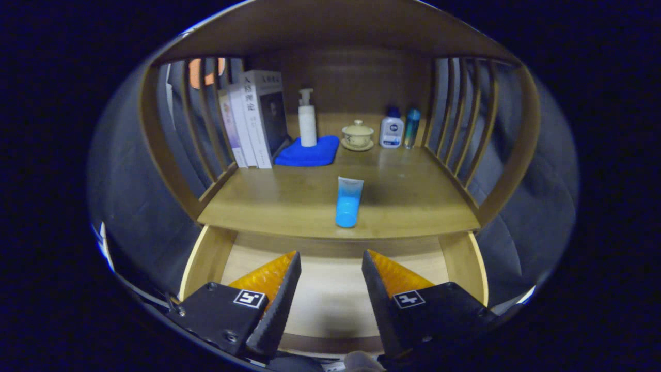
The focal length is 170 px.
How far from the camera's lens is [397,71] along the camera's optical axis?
30.9 centimetres

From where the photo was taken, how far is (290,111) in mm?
414

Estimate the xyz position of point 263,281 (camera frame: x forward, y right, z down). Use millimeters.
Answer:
(86, -48, 70)

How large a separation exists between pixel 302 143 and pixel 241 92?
237 mm

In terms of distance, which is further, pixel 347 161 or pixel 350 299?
pixel 347 161

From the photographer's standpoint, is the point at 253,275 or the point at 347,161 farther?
the point at 347,161

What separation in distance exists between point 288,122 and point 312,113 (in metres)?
0.093

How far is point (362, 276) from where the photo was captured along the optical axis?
268 mm

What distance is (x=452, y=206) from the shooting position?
0.828 ft

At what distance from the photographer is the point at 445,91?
0.885 ft

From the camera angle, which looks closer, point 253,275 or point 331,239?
point 253,275

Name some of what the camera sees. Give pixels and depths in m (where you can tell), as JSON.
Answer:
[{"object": "folded blue cloth", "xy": [310, 152], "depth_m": 0.391}, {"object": "blue tube", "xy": [348, 202], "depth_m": 0.233}, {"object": "wooden cabinet", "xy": [330, 31]}, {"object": "lidded teacup", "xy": [357, 135], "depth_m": 0.389}, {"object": "pump bottle", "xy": [307, 119], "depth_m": 0.390}]

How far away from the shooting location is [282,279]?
0.303ft

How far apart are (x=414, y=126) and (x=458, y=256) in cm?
40.1

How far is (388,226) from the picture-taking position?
229 mm

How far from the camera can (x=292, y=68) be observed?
31.7 centimetres

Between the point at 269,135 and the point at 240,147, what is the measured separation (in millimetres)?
77

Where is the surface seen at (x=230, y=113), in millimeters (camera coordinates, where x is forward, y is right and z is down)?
(268, -227, -187)
